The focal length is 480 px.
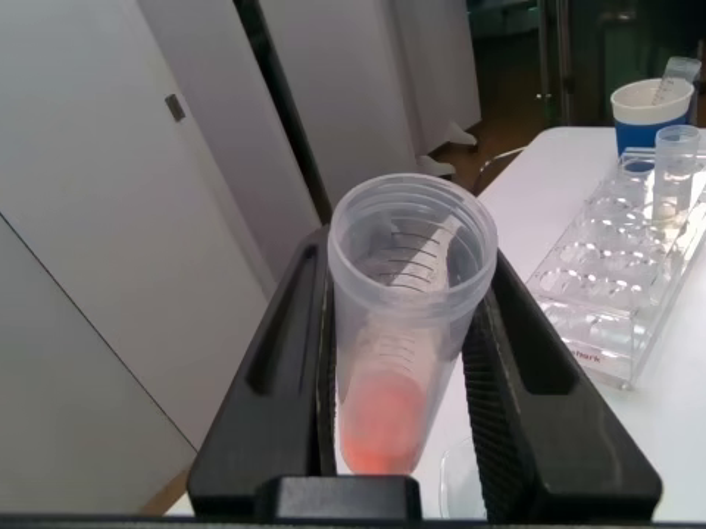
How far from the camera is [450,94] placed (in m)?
2.251

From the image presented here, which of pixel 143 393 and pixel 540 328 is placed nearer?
pixel 540 328

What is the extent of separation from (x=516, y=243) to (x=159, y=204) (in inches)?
26.50

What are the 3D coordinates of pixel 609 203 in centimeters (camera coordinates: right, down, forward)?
(23.1, -5.5, 42.7)

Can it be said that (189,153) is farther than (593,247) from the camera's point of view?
Yes

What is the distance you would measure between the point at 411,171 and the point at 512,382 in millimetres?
1854

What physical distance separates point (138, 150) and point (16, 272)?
0.366 metres

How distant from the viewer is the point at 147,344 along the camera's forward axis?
1096 mm

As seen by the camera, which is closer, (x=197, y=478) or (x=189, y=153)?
(x=197, y=478)

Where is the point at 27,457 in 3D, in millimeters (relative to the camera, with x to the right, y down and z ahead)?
(-715, 425, 1027)

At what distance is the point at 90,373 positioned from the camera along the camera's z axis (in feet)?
3.518

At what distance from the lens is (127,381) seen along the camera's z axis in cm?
113.3

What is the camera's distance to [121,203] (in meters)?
0.896

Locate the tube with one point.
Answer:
(393, 426)

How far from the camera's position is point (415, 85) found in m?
2.126

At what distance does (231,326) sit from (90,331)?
310 millimetres

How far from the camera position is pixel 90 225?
0.917 metres

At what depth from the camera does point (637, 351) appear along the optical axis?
1.148 feet
